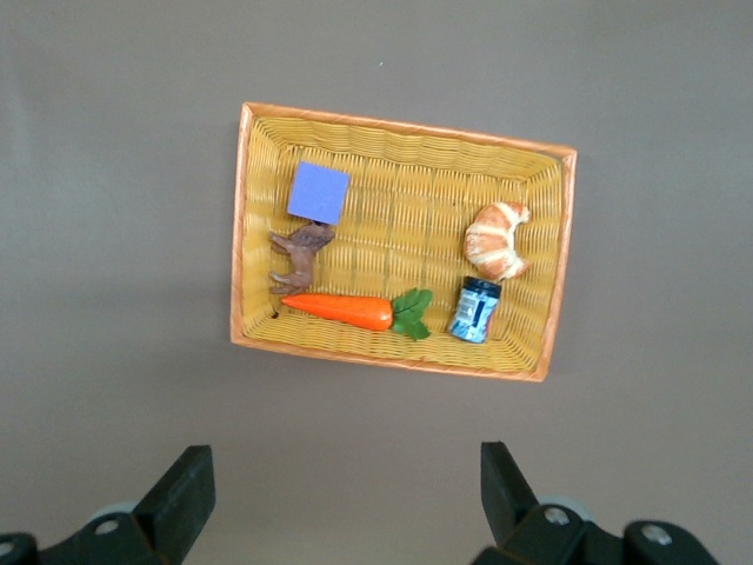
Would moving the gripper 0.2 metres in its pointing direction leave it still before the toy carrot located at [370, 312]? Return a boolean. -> true
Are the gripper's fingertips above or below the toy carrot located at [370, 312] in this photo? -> below
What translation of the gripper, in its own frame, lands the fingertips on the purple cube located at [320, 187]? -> left by 0.053 metres, up by 0.128 metres, forward by 0.378 metres
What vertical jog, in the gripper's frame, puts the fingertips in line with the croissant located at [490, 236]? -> up by 0.073 metres
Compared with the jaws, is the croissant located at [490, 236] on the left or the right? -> right
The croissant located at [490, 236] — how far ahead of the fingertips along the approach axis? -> about 0.401 metres
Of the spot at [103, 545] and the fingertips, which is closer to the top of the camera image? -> the fingertips
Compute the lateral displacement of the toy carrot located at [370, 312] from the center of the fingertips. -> right by 0.003 metres
